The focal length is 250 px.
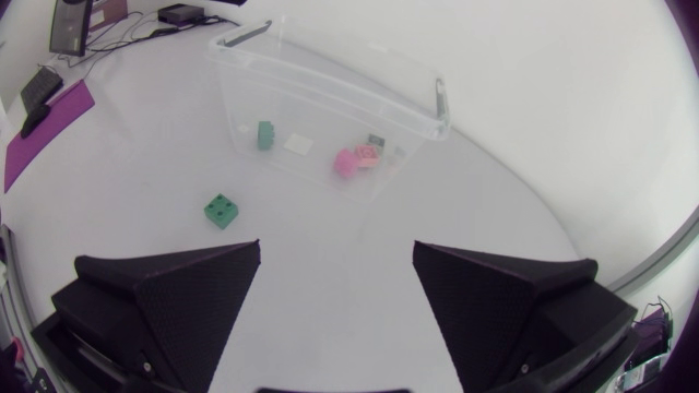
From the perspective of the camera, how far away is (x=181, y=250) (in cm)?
24.9

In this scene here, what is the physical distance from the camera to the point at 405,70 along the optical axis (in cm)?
34.4

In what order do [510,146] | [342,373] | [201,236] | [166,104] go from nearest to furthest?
[342,373] → [201,236] → [166,104] → [510,146]

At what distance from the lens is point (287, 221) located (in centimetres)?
31.5

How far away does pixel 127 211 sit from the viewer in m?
0.25

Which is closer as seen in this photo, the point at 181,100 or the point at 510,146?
the point at 181,100

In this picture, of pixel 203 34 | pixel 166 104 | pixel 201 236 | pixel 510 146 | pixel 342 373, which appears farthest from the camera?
pixel 203 34

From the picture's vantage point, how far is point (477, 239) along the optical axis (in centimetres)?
37.6

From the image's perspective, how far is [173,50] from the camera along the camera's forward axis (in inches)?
20.75

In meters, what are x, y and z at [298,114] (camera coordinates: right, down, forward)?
(-0.046, -0.078, 0.269)

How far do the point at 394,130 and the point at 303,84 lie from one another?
9.9 cm

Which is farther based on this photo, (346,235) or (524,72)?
(524,72)

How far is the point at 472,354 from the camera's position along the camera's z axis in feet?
0.18

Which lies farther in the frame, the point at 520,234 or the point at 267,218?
the point at 520,234

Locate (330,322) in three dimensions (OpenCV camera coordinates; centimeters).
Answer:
(-1.0, 15.5, 24.8)

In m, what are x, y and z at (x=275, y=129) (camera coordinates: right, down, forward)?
(-0.081, -0.069, 0.302)

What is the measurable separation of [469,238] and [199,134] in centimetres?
48.6

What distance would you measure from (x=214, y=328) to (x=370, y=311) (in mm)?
243

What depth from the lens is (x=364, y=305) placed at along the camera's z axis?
27.0cm

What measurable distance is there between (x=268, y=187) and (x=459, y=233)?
0.31 meters

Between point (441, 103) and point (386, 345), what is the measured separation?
30.2 centimetres

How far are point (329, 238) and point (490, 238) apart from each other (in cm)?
29.9

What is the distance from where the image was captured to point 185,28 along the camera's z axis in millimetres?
628
